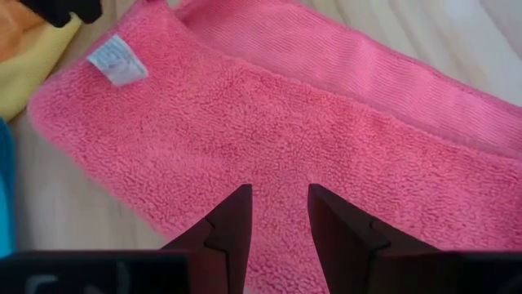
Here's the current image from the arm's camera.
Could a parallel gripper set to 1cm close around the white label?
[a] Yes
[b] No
[b]
